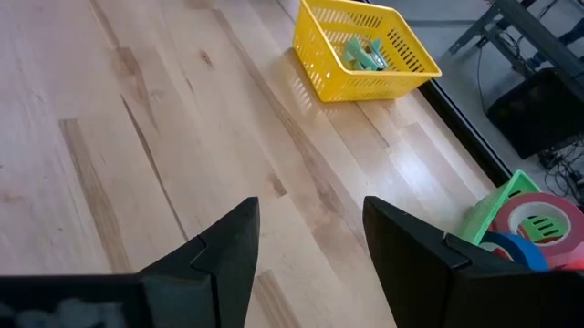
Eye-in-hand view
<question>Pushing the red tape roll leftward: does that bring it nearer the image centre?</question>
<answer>Yes</answer>
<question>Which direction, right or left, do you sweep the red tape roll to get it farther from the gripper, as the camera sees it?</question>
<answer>Right</answer>
